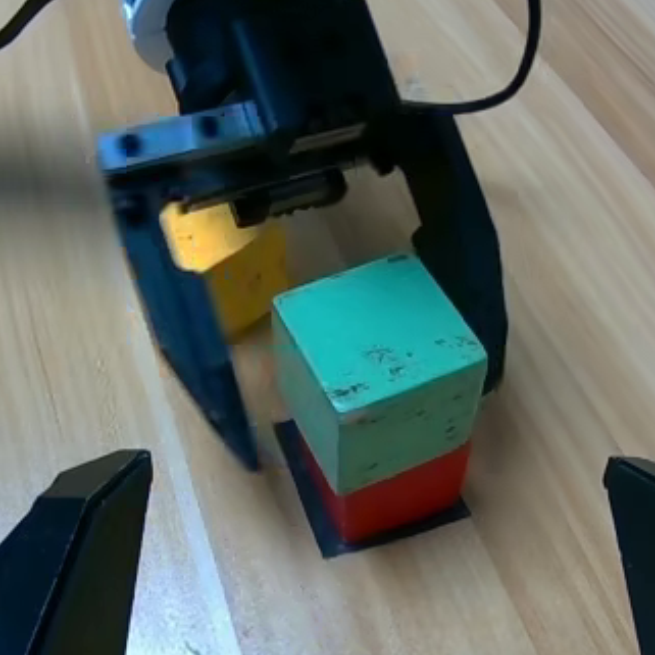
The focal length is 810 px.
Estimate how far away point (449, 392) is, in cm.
20.6
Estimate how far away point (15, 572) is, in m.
0.090
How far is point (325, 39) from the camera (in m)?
0.216
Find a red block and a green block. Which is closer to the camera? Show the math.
Red block: at (402, 500), depth ~ 24.1 cm
Green block: at (386, 364), depth ~ 20.1 cm
Comparison: 20.1 < 24.1
Answer: green block
